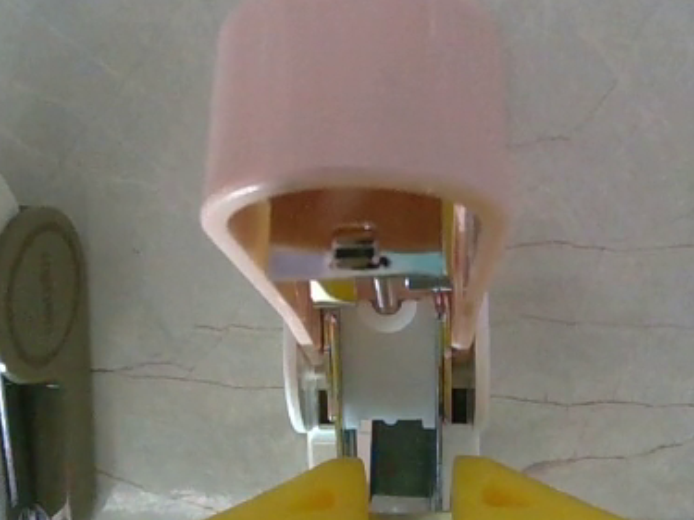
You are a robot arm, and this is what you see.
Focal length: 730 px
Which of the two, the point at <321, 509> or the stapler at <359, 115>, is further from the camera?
the point at <321, 509>

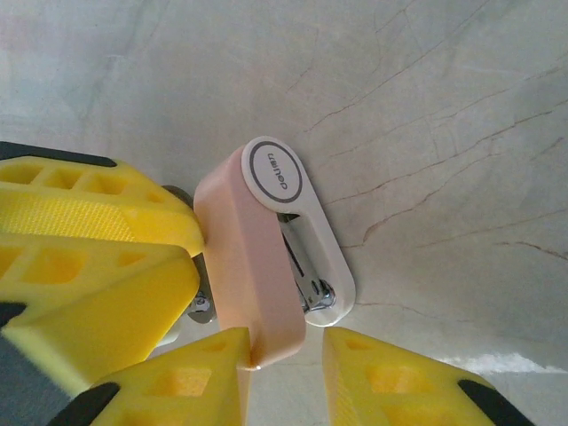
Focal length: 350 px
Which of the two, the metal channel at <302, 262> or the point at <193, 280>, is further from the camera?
the metal channel at <302, 262>

